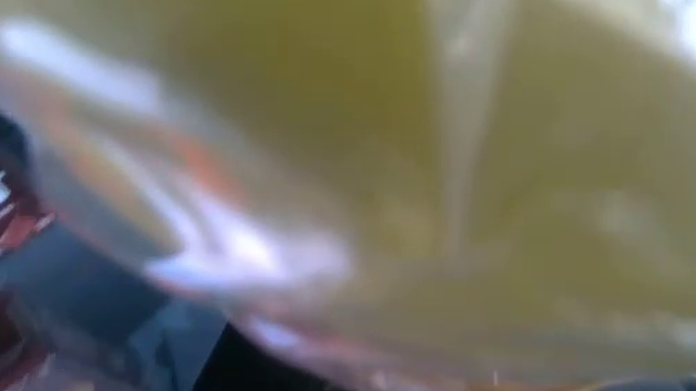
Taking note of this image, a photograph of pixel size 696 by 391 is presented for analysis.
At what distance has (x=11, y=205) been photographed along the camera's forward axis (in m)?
0.294

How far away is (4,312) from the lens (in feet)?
0.531

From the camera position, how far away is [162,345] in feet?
0.946

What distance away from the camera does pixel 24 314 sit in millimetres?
167

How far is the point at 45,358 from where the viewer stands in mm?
154

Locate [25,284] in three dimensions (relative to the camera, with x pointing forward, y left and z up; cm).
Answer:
(30.7, 21.1, -5.9)

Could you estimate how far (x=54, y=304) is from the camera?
0.302 metres

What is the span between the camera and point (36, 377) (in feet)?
0.490

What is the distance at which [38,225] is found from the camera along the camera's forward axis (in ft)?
1.035

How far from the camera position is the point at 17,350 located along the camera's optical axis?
0.154 metres
